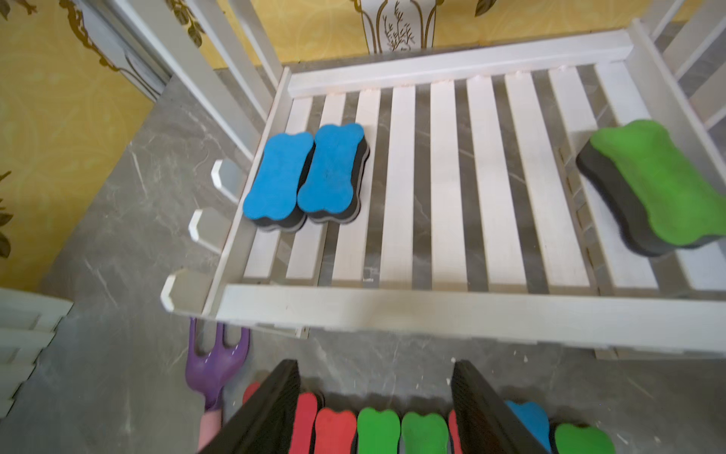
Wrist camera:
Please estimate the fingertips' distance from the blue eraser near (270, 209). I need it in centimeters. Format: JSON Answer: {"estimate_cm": 11.8}
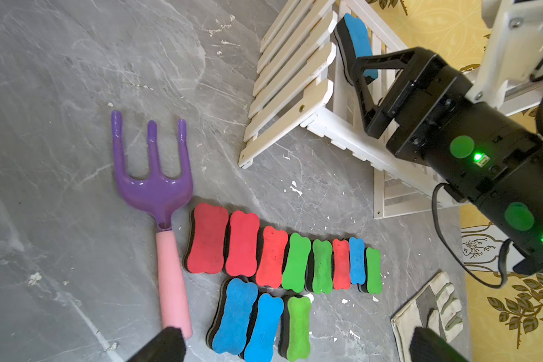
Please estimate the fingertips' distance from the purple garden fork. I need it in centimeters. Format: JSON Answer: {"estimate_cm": 22.3}
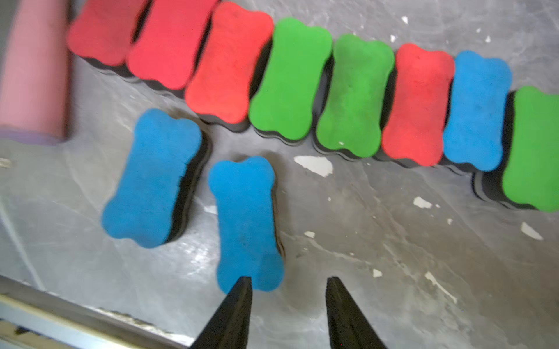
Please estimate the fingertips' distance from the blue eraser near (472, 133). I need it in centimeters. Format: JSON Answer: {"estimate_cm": 14.1}
